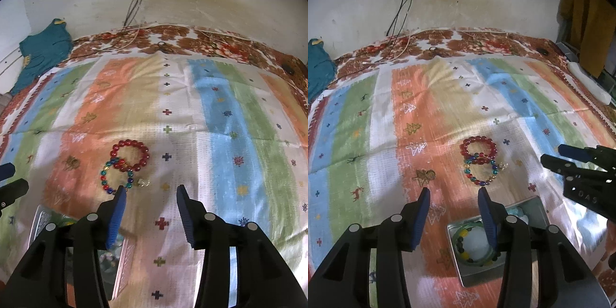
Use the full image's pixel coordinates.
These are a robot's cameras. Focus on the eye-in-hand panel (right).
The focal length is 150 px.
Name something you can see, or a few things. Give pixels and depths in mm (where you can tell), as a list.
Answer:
- striped cloth [379,118]: 322 mm
- multicolored bead bracelet [480,171]
- green bangle [458,248]

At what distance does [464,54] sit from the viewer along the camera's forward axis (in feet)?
1.898

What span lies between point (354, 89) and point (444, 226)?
54.5cm

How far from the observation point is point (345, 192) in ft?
0.705

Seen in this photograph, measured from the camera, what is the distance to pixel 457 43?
617 mm

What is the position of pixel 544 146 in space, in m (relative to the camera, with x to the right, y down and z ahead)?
(0.207, -0.019, 0.322)

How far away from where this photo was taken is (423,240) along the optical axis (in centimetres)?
19.6

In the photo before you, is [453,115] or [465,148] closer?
[465,148]

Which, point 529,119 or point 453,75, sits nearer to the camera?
point 529,119

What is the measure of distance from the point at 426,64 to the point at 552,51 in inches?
36.82

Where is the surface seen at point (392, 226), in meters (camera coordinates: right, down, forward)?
(-0.039, 0.041, 0.068)

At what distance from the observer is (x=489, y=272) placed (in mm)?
174

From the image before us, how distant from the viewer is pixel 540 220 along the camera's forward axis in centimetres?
18.2

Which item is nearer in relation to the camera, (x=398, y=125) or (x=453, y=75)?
(x=398, y=125)

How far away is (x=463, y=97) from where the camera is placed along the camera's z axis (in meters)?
0.382

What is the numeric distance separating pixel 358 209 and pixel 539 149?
408 millimetres

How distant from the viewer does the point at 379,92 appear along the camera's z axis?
37.6 centimetres

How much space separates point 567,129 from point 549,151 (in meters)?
0.148
